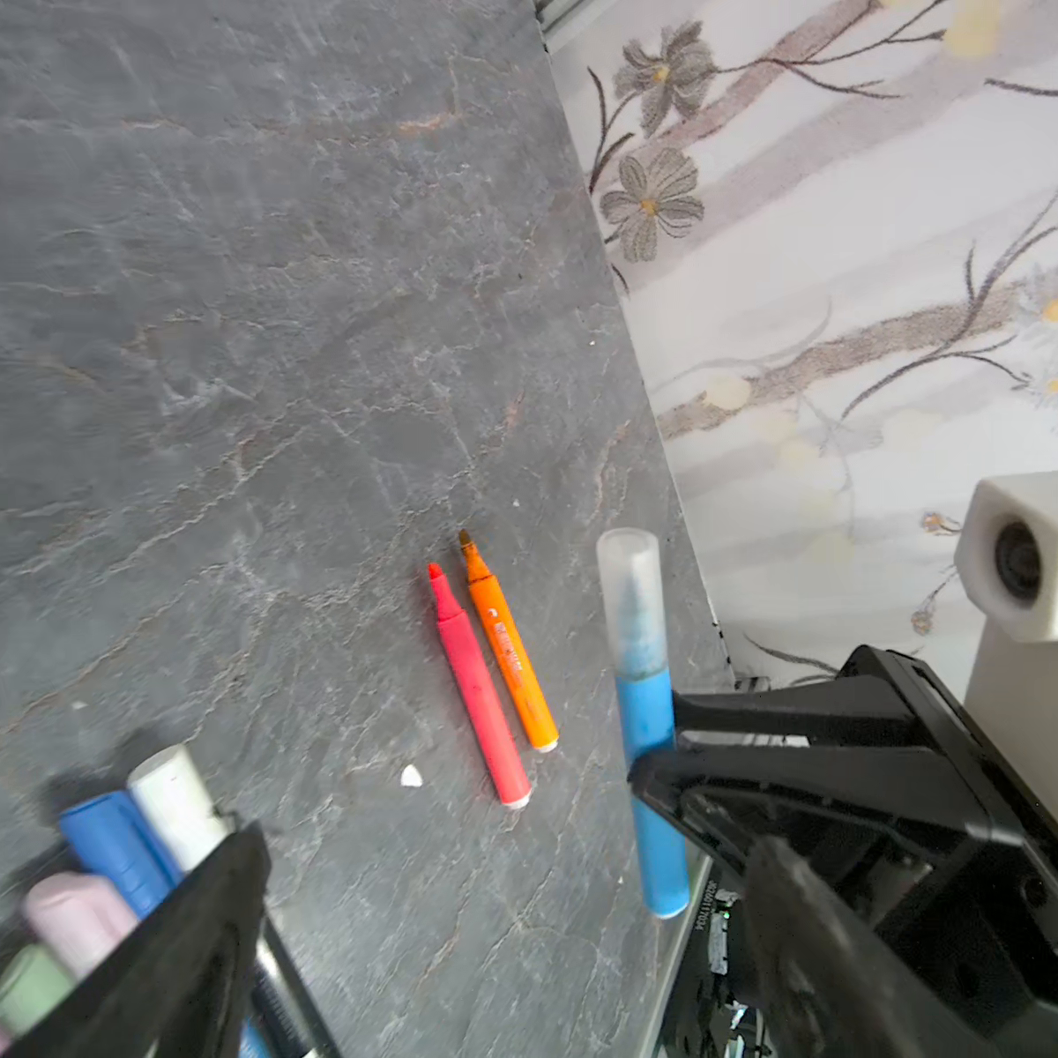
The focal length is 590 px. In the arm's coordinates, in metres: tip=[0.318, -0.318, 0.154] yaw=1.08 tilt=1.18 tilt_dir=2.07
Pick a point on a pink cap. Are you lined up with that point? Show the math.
Pink cap: at (78, 916)
Where the gripper would land, going straight down: (143, 834)
Offset right in the picture ≈ -0.012 m
Offset up in the picture ≈ -0.018 m
Picture right, in the arm's axes = (cos(yaw), sin(yaw)) = (cos(1.08), sin(1.08)) = (0.471, 0.882)
Picture up, in the arm's axes = (-sin(yaw), cos(yaw)) = (-0.882, 0.471)
Move = offset right * picture right + offset up * picture up = -0.012 * (0.471, 0.882) + (-0.018) * (-0.882, 0.471) = (0.010, -0.019) m
Target = tip + move = (0.318, -0.318) + (0.010, -0.019) = (0.328, -0.337) m
Length of the move = sqrt(0.010^2 + (-0.019)^2) = 0.021 m
Lined up (within 0.02 m)? 0.021 >= 0.02, so no
